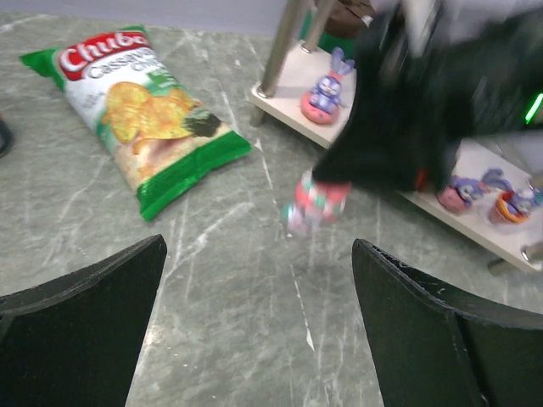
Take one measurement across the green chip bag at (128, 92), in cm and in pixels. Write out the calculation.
Actual span ≈ 23.5 cm
Endpoints: (86, 39), (197, 181)
Span in the image = √((197 − 86)² + (181 − 39)²) = 180 px
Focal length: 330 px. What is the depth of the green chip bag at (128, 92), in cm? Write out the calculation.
Distance from the camera = focal length × actual span / span in the image = 330 × 23.5 / 180 = 43.1 cm
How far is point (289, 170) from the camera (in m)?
0.528
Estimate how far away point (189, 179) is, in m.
0.442
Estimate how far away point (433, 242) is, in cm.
53.1
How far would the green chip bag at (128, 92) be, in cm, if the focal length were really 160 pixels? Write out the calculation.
Distance from the camera = focal length × actual span / span in the image = 160 × 23.5 / 180 = 20.9 cm
